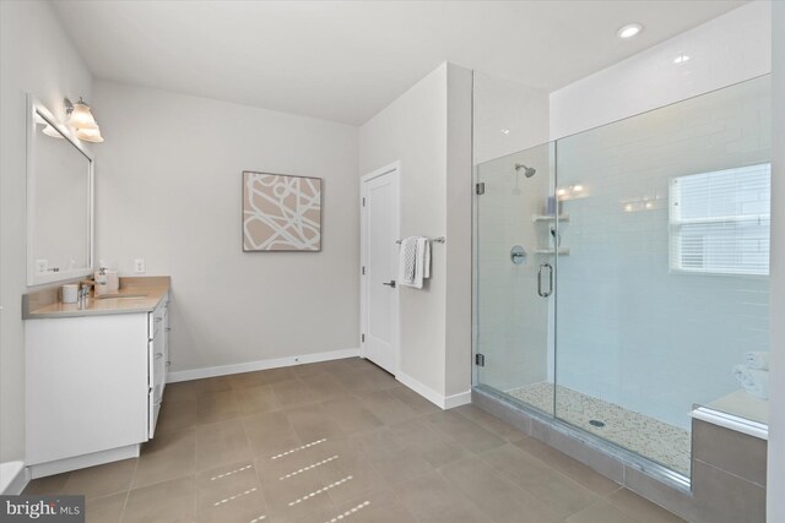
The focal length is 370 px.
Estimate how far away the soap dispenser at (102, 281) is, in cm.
289.1
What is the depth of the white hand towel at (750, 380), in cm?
187.3
